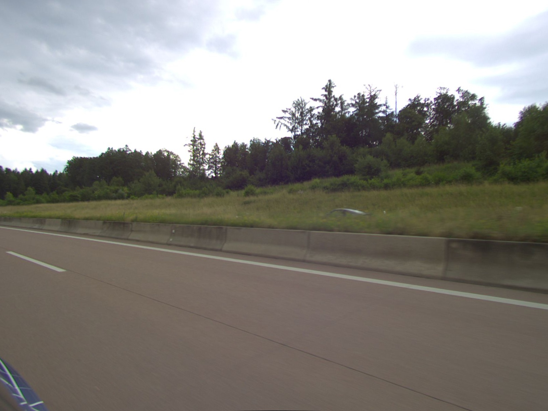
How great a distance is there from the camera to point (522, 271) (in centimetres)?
594

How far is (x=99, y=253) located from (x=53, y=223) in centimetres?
1625

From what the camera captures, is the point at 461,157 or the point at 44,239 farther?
the point at 461,157

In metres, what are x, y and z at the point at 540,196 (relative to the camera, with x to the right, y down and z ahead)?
(21.86, -0.76, 27.66)

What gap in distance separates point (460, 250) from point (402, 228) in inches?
58.3

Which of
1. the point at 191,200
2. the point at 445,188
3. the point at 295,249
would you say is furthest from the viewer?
the point at 191,200

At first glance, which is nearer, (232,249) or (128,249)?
(232,249)

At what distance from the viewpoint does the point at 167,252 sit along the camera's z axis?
11.8 m

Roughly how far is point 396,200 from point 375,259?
97.3 ft

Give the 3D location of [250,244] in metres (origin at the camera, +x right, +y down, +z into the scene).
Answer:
(-0.73, 1.17, 10.70)

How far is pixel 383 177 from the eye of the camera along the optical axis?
160 feet

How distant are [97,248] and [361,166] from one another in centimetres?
4513

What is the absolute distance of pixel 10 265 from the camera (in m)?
9.40

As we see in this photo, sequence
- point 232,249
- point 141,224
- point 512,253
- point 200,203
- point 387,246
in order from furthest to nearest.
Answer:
1. point 200,203
2. point 141,224
3. point 232,249
4. point 387,246
5. point 512,253

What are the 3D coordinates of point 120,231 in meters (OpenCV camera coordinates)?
(-7.64, 1.26, 17.09)

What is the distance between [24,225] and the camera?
97.2ft

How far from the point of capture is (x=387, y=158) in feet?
193

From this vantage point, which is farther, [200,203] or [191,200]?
[191,200]

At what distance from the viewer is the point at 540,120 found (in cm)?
3837

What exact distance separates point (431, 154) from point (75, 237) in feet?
165

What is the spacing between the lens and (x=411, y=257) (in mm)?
7308

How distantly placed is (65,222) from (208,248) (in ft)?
52.3

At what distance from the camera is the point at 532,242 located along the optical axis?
592cm
